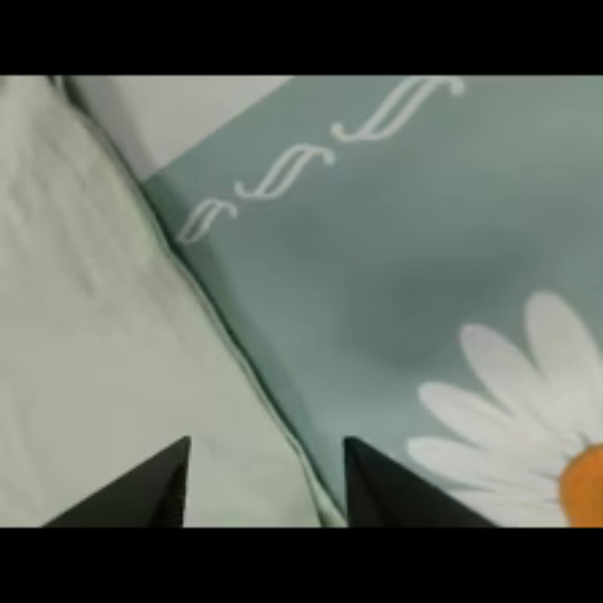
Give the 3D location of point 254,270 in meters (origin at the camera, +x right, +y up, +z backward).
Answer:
(-0.002, 0.021, -0.200)

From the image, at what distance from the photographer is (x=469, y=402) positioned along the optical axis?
180 mm

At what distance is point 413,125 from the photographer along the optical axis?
0.154 m

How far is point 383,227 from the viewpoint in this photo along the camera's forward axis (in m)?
0.170

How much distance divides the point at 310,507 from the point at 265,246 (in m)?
0.104

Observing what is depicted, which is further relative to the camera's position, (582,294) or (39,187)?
(39,187)

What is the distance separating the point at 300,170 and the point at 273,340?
2.32 inches

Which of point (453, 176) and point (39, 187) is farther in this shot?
point (39, 187)

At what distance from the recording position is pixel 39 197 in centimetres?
23.5

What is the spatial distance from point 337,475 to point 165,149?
0.415ft

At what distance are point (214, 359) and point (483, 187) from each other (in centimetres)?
11.3

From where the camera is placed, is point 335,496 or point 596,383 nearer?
point 596,383

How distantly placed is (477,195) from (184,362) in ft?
0.411

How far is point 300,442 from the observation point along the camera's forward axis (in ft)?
0.734

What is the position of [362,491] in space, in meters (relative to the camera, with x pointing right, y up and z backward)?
(0.028, -0.044, -0.175)

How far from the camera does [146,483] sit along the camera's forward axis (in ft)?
0.507

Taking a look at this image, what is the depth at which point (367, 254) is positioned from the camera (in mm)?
176

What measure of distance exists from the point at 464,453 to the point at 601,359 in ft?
0.166

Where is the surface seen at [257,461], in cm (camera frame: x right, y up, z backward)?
(-0.2, -4.9, -24.0)

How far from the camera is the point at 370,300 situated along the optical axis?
0.182m

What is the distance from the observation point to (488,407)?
17.8 cm
